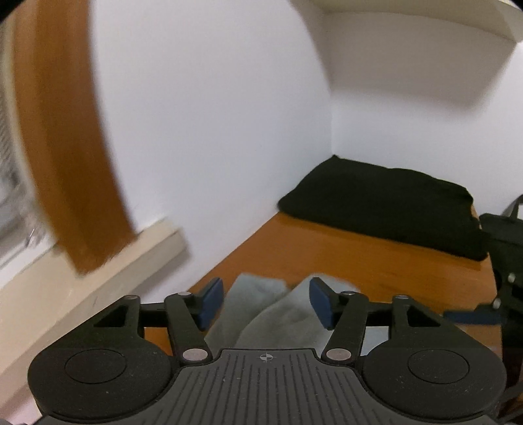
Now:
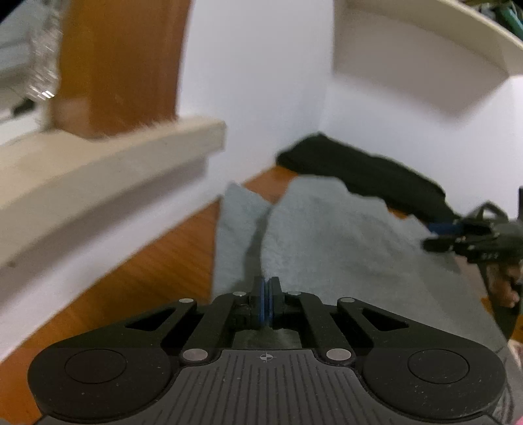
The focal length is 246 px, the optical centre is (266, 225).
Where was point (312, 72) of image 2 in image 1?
[302, 102]
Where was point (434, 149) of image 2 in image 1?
[454, 147]
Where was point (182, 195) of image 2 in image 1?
[175, 279]
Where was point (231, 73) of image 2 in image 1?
[190, 160]
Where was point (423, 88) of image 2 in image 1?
[427, 83]
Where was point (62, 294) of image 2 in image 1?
hidden
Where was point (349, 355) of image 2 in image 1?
on the gripper
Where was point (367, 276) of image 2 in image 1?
hidden
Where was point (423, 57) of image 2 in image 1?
[418, 47]
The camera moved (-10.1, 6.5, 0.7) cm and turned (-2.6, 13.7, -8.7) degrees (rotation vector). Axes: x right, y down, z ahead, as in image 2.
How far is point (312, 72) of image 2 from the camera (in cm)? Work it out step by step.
Match in image 1: (302, 102)
Lens distortion: too large to triangulate
Estimated depth ≈ 46.8 cm
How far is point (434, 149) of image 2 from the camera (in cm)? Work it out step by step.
Match in image 1: (454, 147)
Lens distortion: too large to triangulate
Estimated depth ≈ 58.0 cm
